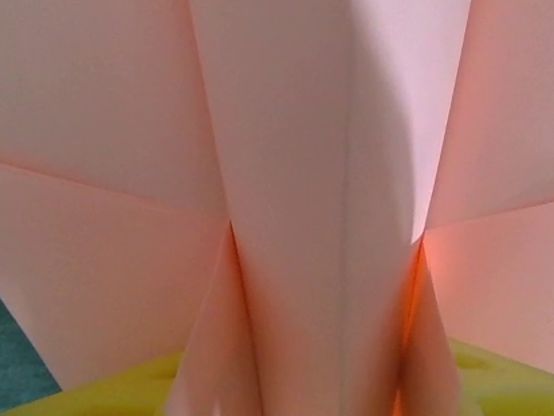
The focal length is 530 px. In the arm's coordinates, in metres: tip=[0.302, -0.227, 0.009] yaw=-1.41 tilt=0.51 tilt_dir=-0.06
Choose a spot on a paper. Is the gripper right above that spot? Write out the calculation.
Paper: at (356, 59)
Where the gripper would land: (327, 364)
Error right in the image ≈ 0.003 m
Error up in the image ≈ 0.049 m
Image right, in the arm's axes = (cos(yaw), sin(yaw)) = (cos(-1.41), sin(-1.41)) = (0.160, -0.987)
Image up, in the arm's axes = (-sin(yaw), cos(yaw)) = (0.987, 0.160)
Move = error right × image right + error up × image up = 0.003 × (0.160, -0.987) + 0.049 × (0.987, 0.160) = (0.049, 0.005) m
New position = tip + move = (0.302, -0.227) + (0.049, 0.005) = (0.351, -0.222) m
Length of the move = √(0.049² + 0.005²) = 0.049 m
Lined up (within 0.02 m)? 0.049 ≥ 0.02, so no
